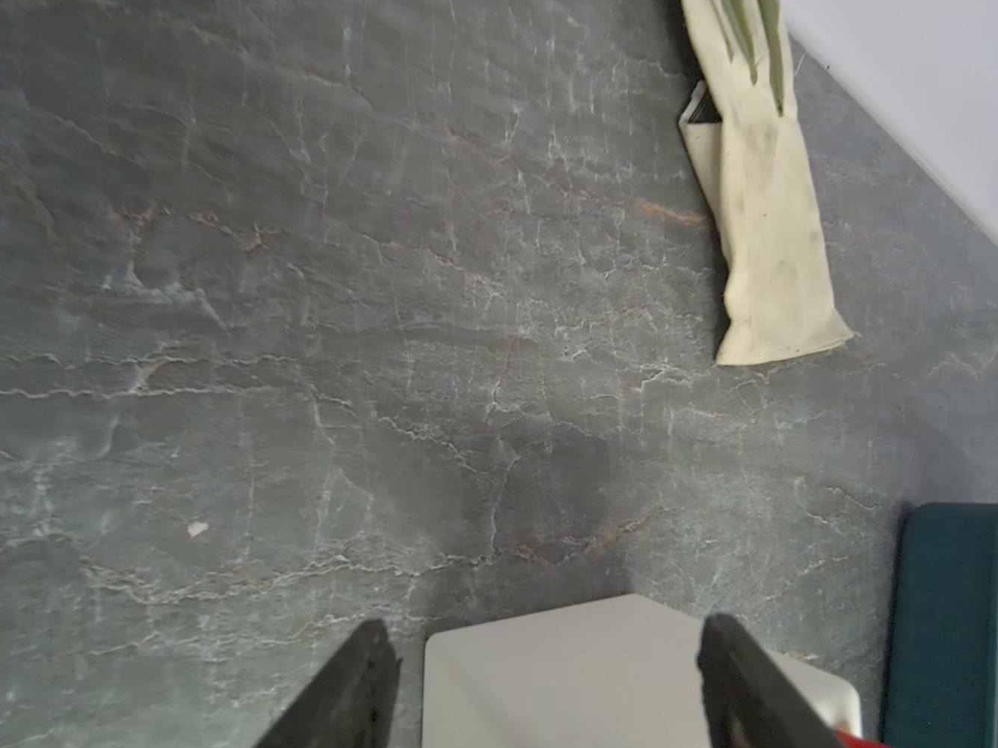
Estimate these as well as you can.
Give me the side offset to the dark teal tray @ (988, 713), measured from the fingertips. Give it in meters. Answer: right 0.264 meters
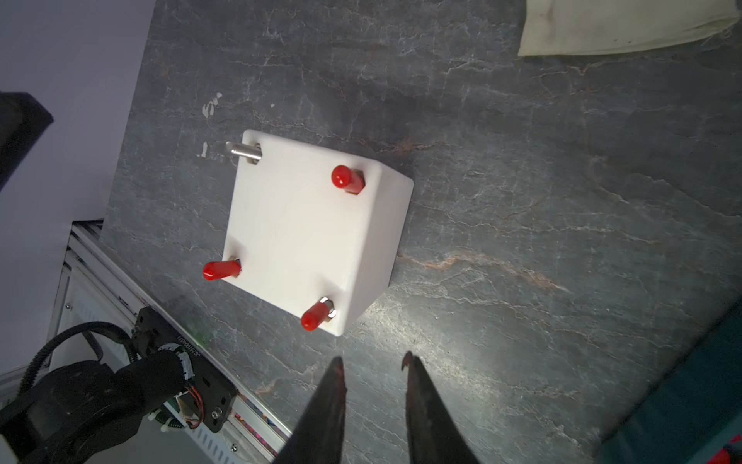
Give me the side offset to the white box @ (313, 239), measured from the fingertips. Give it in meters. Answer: left 0.040 meters
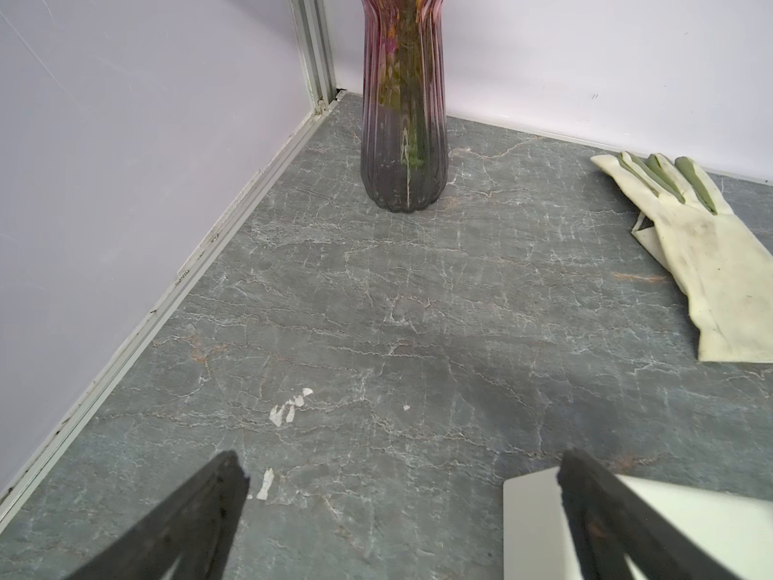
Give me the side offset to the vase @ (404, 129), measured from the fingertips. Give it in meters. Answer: right 0.011 meters
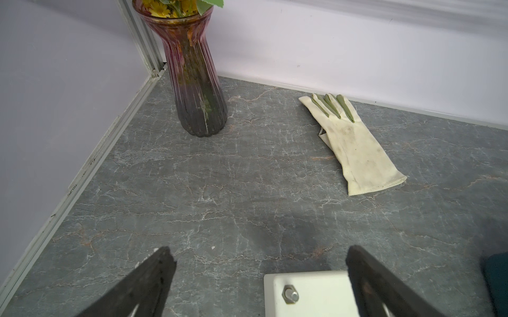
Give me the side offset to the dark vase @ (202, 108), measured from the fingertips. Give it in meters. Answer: left 0.102 meters
